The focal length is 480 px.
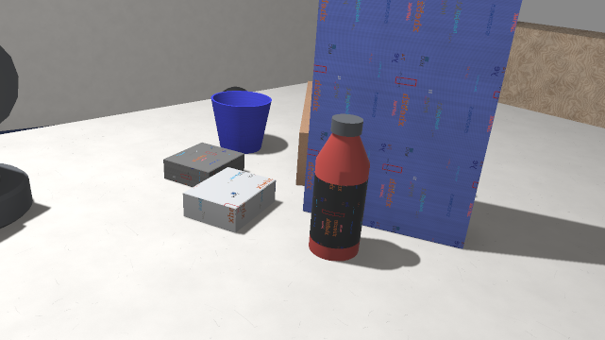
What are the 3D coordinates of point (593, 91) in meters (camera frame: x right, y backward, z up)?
(0.980, -1.609, 0.265)

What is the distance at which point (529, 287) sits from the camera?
46.8 centimetres

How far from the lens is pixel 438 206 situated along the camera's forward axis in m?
0.52

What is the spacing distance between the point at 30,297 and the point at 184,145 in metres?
0.38

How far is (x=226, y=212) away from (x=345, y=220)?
0.439 feet

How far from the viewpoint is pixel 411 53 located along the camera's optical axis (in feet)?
1.55

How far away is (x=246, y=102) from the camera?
78.0 cm

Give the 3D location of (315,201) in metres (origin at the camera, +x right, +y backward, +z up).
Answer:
(0.013, -0.478, -0.032)

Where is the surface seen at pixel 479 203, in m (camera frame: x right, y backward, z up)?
(0.236, -0.635, -0.045)

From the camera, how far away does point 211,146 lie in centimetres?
67.9

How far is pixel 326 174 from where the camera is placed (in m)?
0.46

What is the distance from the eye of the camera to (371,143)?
520mm

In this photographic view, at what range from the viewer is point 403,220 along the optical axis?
1.765ft

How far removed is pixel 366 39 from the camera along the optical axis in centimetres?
48.3

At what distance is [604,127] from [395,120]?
144.6 centimetres

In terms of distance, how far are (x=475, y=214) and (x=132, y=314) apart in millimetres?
419
